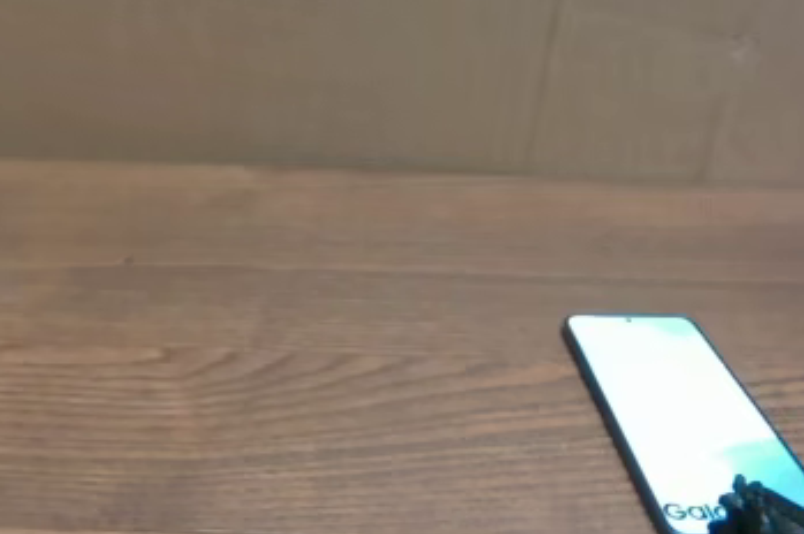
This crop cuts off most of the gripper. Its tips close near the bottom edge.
Relative to the end effector, the phone falls on the right.
The axial distance from the jaws to the phone is 21 cm.
